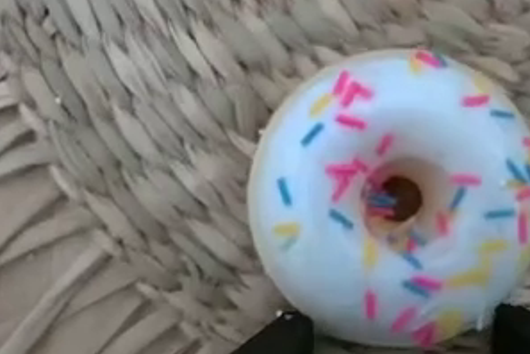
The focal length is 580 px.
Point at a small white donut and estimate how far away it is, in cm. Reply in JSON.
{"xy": [397, 197], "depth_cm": 9.1}
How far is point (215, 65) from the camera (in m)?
0.104
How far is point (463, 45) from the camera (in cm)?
10.2
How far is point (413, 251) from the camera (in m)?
0.086
